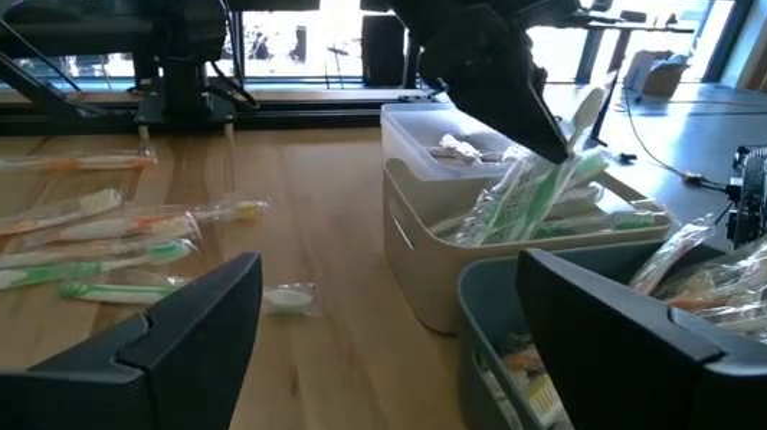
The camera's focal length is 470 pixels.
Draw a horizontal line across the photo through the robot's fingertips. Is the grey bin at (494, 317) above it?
No.

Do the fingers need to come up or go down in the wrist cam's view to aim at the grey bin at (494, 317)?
Down.

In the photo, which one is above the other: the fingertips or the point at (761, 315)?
The fingertips.

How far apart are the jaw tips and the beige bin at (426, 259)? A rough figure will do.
0.20 meters.

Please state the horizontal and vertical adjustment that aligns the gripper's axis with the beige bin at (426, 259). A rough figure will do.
0.04 meters right; 0.10 meters down.

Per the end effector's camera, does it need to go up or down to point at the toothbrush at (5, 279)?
Down.

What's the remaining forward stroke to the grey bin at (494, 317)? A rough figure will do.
0.15 meters.

